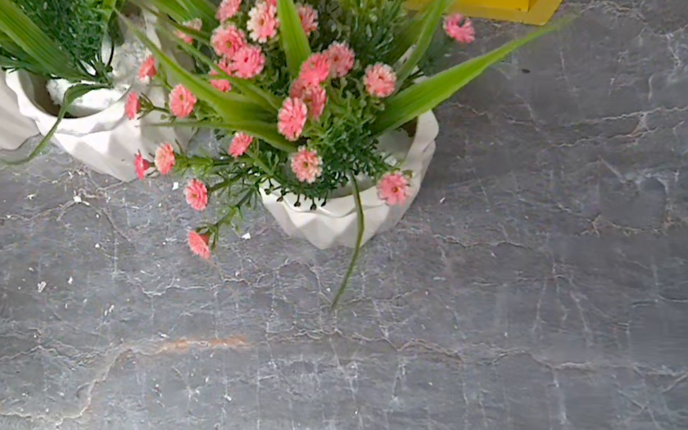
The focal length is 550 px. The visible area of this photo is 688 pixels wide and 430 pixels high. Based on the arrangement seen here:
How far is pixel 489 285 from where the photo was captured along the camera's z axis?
31.3 cm

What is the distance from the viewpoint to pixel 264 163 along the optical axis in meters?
0.19

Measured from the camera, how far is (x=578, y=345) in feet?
1.01

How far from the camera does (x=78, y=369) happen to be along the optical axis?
301mm

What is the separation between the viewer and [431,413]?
301mm

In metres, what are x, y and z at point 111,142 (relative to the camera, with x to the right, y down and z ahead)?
(-0.119, -0.035, 0.263)

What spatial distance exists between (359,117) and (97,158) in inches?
6.38

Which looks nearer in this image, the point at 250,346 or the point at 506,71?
the point at 250,346

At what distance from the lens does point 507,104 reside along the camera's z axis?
0.33m

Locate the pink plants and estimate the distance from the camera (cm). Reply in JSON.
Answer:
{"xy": [338, 106], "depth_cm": 17.5}

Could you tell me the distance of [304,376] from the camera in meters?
0.30

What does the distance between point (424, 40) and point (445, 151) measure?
0.479ft

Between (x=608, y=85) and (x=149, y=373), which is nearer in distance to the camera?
(x=149, y=373)

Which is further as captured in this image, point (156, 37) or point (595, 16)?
point (595, 16)

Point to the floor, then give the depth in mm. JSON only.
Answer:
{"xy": [557, 327], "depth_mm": 310}

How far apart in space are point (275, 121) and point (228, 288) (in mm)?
162

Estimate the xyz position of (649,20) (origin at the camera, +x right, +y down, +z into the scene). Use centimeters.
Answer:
(15.9, -9.8, 33.9)

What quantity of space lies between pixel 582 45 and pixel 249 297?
0.739 feet

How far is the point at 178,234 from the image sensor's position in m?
0.32
